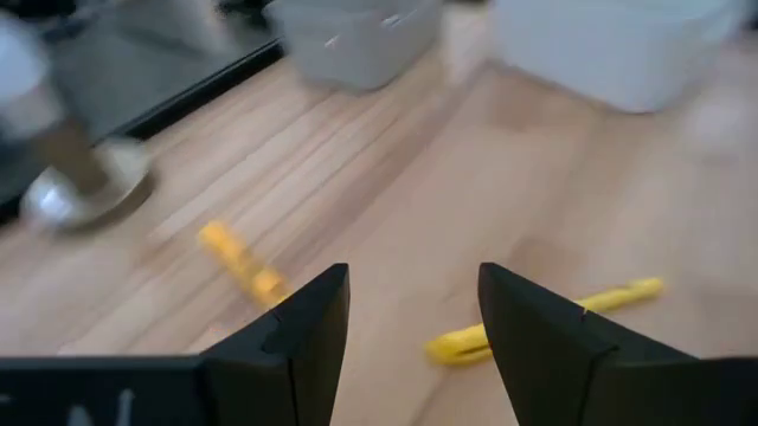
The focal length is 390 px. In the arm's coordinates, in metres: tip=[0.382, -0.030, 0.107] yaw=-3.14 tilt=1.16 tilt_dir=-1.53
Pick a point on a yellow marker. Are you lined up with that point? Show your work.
Yellow marker: pixel (458, 348)
Spot straight below the gripper: (421, 422)
Gap right in the picture ≈ 0.022 m
Gap up in the picture ≈ 0.032 m
Picture right, in the arm's axes = (cos(yaw), sin(yaw)) = (cos(-3.14), sin(-3.14)) = (-1.000, -0.002)
Picture up, in the arm's axes = (-sin(yaw), cos(yaw)) = (0.002, -1.000)
Move = gap right × picture right + gap up × picture up = 0.022 × (-1.000, -0.002) + 0.032 × (0.002, -1.000) = (-0.022, -0.032) m
Goal = tip + move = (0.382, -0.030) + (-0.022, -0.032) = (0.360, -0.062) m
Distance to move = √((-0.022)² + (-0.032)²) = 0.039 m
Lined up (within 0.02 m)? 0.039 ≥ 0.02, so no
